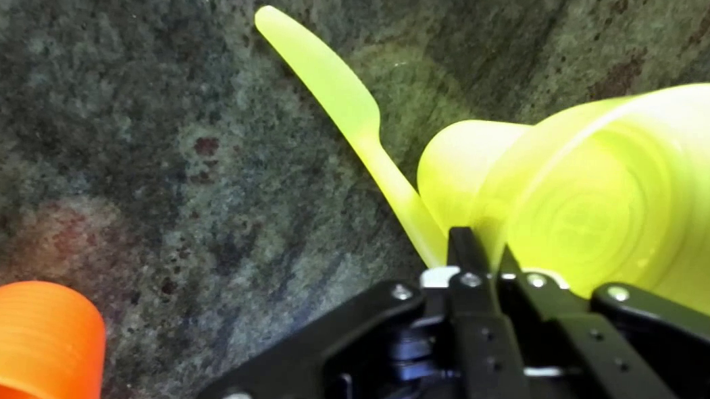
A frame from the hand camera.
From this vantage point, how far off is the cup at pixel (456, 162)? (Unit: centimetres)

Roughly 22.7 cm.

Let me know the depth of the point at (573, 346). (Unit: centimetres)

9.1 cm from the camera.

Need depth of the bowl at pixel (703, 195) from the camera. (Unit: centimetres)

It's about 16.9 cm away.

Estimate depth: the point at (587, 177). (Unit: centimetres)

It's roughly 19.0 cm from the lens.

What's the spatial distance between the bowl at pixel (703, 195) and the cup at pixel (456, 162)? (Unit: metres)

I'd say 0.097 m.

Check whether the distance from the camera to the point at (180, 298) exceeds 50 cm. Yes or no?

No.

